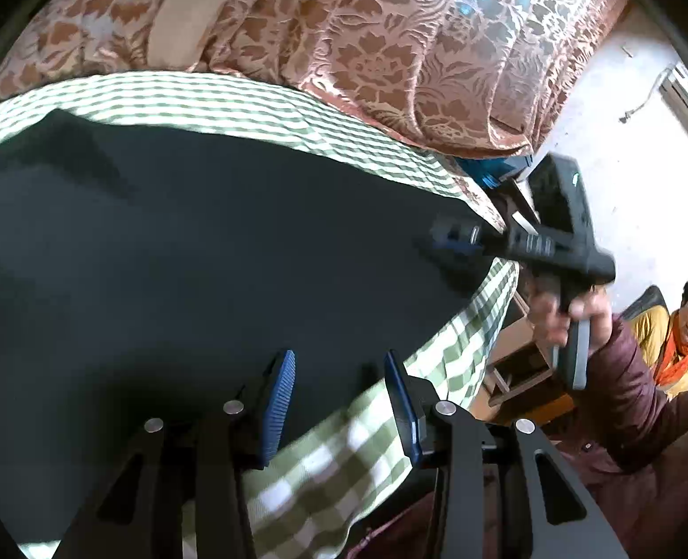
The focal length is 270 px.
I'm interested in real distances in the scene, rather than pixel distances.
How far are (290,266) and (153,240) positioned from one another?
0.074 m

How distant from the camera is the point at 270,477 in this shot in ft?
0.309

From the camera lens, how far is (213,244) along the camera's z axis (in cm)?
12.5

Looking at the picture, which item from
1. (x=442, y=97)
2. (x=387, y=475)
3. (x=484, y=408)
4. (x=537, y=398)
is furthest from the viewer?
(x=484, y=408)

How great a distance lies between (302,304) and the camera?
139 millimetres

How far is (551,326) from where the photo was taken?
193 millimetres

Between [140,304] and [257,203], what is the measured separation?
0.093 m

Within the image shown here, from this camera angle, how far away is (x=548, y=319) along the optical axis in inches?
7.74

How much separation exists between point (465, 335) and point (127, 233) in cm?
27.8

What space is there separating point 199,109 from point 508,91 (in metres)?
0.731

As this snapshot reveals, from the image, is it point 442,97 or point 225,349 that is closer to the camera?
point 225,349

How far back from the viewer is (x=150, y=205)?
0.112m

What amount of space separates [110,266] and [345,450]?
0.472 ft

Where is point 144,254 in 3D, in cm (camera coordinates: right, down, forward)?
(-9.0, -1.2, 10.0)

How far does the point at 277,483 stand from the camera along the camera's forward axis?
94 mm

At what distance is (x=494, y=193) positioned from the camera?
829mm

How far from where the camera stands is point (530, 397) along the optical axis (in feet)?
3.257

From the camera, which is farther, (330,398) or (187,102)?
(187,102)

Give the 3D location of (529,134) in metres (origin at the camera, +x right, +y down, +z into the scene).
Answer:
(0.619, -0.491, 0.667)

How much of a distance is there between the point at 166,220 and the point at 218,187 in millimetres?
42

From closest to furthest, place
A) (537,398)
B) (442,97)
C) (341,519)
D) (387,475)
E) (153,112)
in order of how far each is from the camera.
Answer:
1. (341,519)
2. (387,475)
3. (153,112)
4. (442,97)
5. (537,398)

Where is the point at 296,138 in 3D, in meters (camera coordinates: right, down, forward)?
(-0.061, -0.185, 0.321)

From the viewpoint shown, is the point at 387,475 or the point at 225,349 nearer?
the point at 225,349
